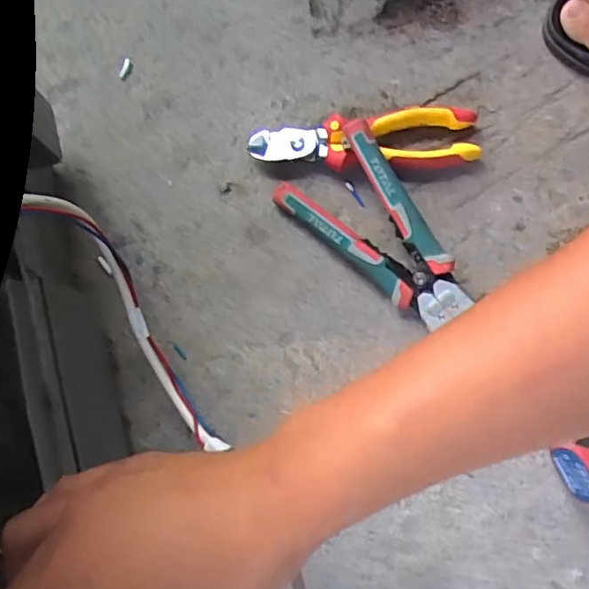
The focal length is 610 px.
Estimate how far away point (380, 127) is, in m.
0.528
